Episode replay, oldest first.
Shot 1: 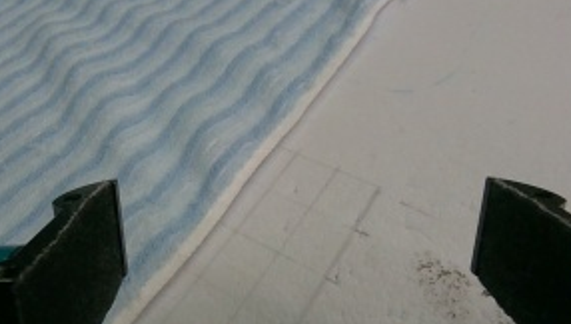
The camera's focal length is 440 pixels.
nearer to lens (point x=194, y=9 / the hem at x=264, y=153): the hem at x=264, y=153
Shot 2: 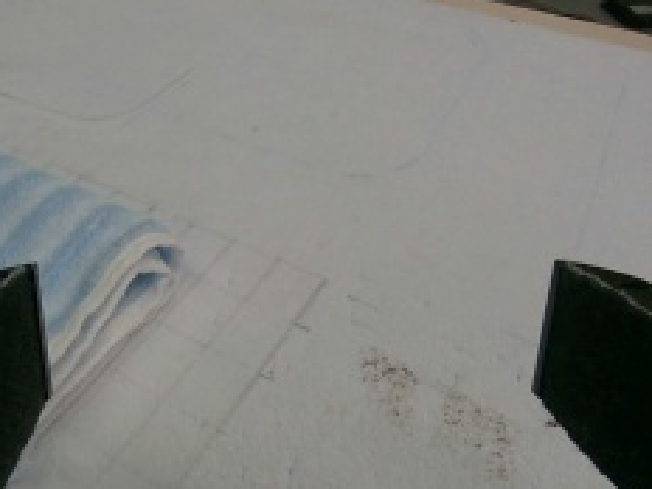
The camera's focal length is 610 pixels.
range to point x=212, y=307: 20.9cm
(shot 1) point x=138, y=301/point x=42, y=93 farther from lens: point x=42, y=93
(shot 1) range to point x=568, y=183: 18.3cm
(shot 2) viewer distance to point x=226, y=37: 36.3cm
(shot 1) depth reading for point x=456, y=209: 17.5cm
